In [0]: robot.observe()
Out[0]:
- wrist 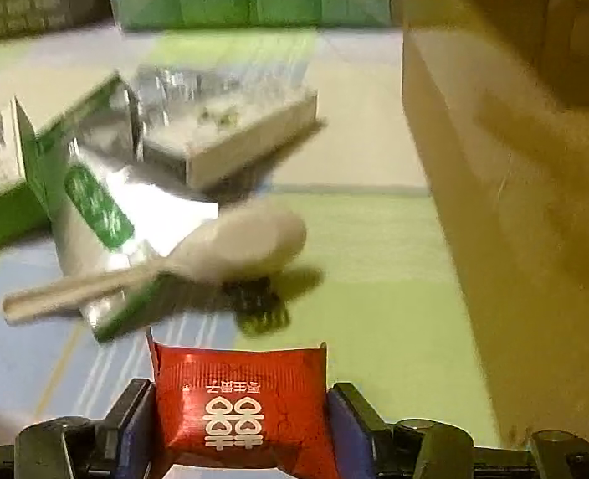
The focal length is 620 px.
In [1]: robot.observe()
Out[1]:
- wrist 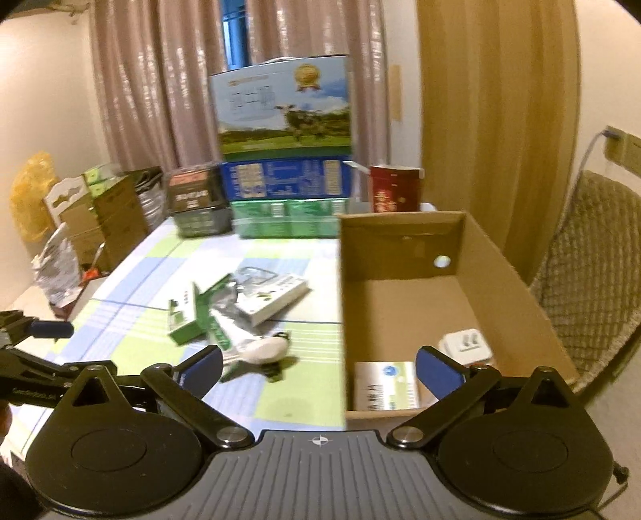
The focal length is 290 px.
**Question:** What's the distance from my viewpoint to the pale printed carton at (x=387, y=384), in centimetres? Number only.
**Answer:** 32.7

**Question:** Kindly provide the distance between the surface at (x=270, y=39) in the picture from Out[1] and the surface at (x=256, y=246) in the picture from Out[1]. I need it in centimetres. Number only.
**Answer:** 129.6

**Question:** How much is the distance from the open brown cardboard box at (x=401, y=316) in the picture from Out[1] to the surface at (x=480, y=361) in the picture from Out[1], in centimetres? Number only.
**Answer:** 15.1

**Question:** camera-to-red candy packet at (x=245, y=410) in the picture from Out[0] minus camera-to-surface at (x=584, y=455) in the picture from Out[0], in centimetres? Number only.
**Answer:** 4.9

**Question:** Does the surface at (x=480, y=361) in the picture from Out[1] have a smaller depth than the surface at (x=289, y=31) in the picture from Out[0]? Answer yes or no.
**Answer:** yes

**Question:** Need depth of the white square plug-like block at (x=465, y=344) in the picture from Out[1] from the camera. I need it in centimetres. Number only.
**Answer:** 35.0

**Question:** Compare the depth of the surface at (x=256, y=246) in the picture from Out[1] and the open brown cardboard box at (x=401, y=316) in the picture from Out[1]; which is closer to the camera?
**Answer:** open brown cardboard box at (x=401, y=316) in the picture from Out[1]

